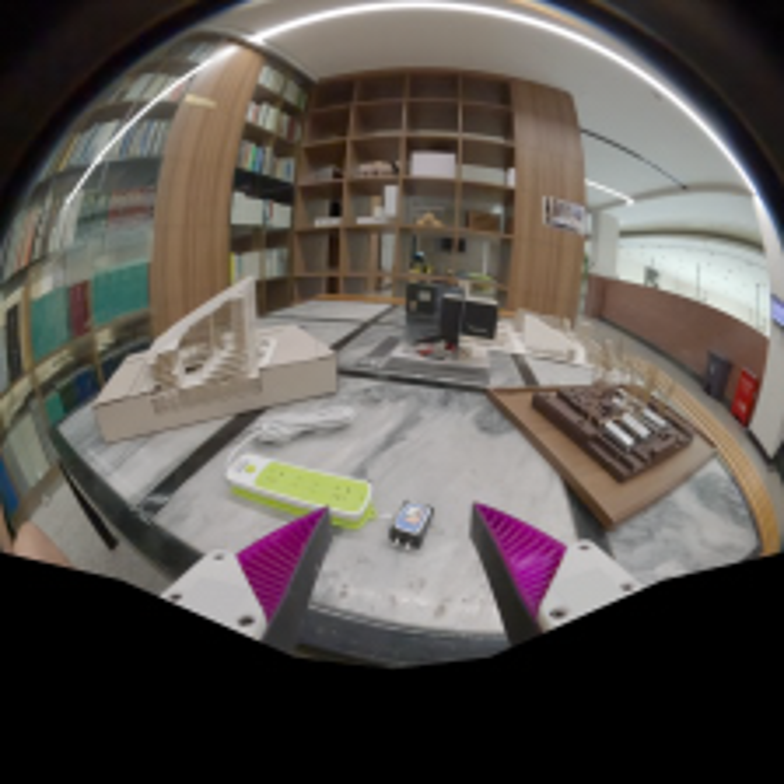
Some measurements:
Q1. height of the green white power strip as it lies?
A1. 2.9 centimeters

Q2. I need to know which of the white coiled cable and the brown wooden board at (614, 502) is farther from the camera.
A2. the white coiled cable

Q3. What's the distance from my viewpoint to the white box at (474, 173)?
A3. 460.8 centimeters

